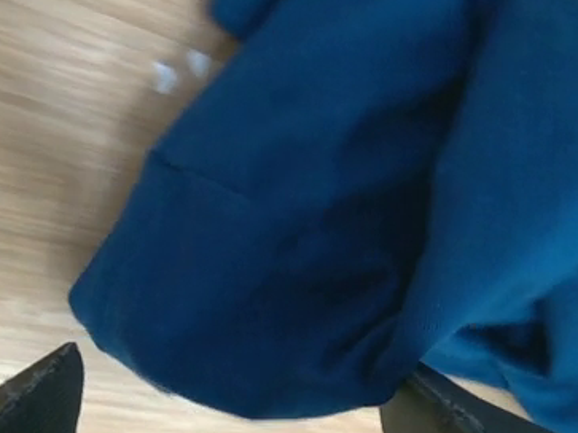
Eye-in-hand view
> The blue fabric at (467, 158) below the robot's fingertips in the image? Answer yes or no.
No
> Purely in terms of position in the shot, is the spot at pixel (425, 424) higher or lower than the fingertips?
Lower
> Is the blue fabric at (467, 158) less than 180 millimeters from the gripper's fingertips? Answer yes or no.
Yes
